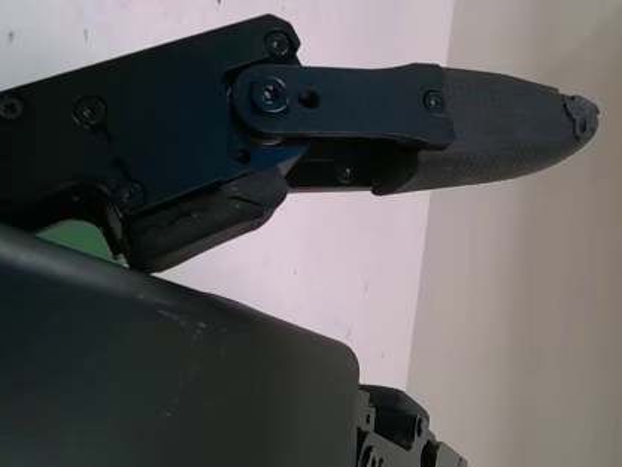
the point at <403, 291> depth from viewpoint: 61 cm.
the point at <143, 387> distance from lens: 7 cm.
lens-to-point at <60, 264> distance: 6 cm.
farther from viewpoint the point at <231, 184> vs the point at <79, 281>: The point at <231, 184>.
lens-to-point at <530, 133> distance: 10 cm.
